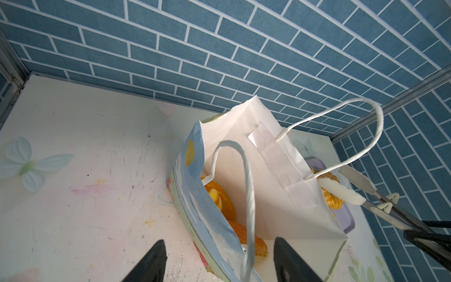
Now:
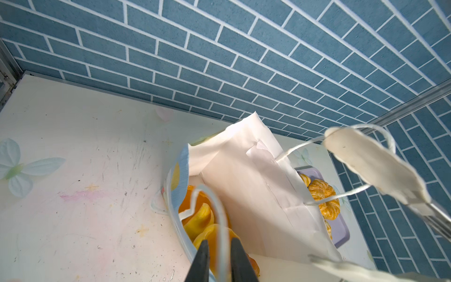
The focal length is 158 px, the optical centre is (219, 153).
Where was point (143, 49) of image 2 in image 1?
[144, 44]
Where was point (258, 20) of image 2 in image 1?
[258, 9]
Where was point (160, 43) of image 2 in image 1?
[160, 37]
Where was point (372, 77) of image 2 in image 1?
[375, 63]
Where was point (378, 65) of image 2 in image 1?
[380, 50]
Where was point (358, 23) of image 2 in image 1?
[359, 7]
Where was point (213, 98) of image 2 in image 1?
[215, 91]
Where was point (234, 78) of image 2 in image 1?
[234, 70]
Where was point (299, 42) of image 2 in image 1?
[299, 30]
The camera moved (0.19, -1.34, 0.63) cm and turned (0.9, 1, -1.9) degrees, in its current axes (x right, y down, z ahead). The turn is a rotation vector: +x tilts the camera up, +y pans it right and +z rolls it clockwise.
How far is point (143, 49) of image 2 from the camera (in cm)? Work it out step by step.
Match in image 1: (144, 44)
Lens distortion: small, but non-square pixels can throw off triangulation
Estimated depth: about 37.7 cm
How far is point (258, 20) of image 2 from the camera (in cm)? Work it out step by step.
Match in image 1: (258, 9)
Lens distortion: small, but non-square pixels can throw off triangulation
Estimated depth: about 33.9 cm
